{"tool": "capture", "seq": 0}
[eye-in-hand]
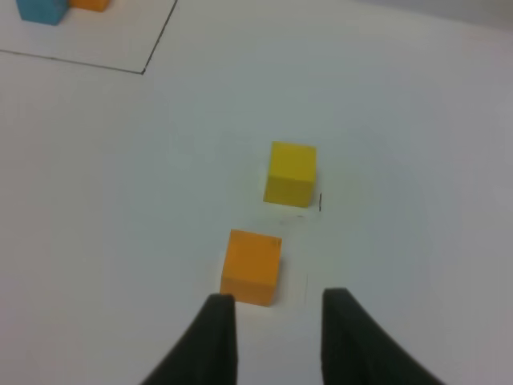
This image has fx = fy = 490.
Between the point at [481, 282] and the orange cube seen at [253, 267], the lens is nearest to the orange cube seen at [253, 267].
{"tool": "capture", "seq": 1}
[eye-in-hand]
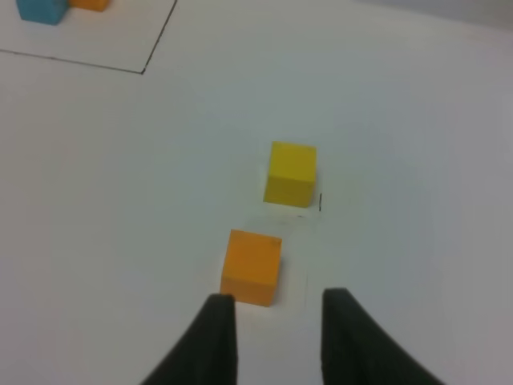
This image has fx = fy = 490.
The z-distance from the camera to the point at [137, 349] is 34 centimeters.
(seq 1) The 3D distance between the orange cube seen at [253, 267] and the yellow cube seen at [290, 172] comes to 10 centimeters.
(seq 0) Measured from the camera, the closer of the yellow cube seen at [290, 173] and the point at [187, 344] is the point at [187, 344].
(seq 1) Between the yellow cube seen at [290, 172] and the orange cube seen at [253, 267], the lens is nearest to the orange cube.
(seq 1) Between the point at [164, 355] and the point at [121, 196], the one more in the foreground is the point at [164, 355].
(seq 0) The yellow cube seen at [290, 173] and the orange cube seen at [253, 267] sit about 10 centimeters from each other.
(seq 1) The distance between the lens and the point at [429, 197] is 47 centimeters.
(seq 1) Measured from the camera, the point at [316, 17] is 63 centimeters away.
